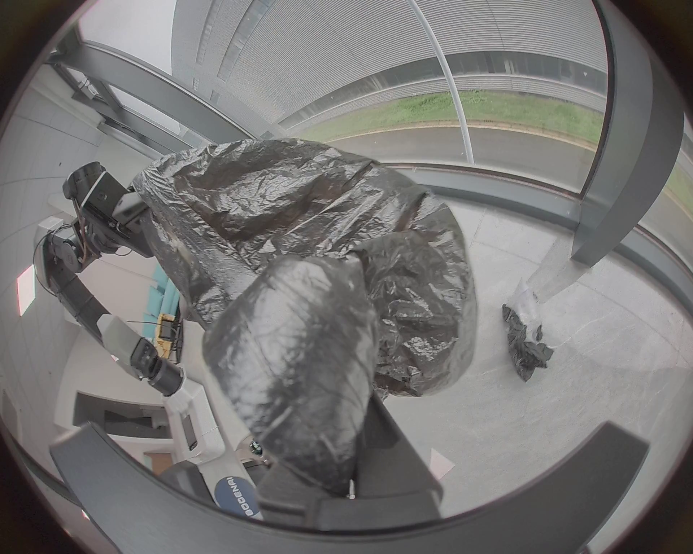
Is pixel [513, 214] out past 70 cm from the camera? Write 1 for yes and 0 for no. 0
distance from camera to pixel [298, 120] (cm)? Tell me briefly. The distance from the camera to pixel [298, 120] is 61.9 cm.
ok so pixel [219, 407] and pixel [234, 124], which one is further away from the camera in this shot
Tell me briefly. Given pixel [219, 407] and pixel [234, 124], the farther one from the lens is pixel [234, 124].
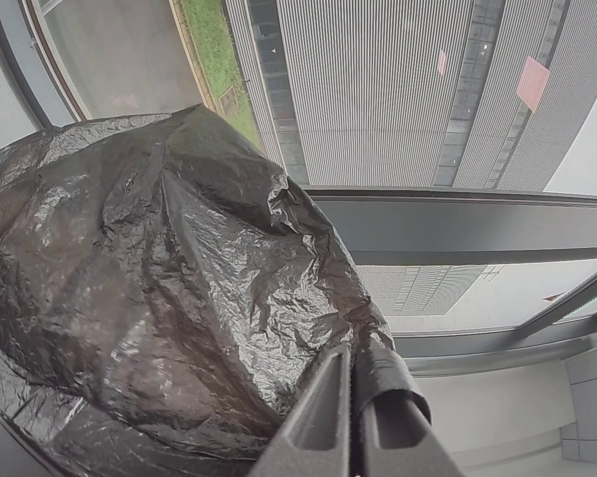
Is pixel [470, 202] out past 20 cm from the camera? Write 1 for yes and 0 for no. 1
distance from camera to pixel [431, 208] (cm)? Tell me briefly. The distance from the camera to pixel [431, 208] is 56.6 cm.
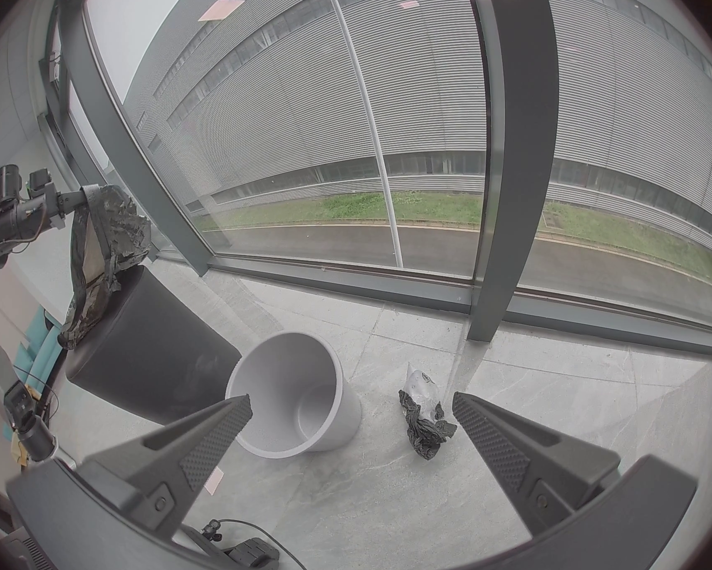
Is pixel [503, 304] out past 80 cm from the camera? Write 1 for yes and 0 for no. 0
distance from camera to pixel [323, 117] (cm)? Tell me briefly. The distance from the camera to pixel [323, 117] is 39.0 cm.
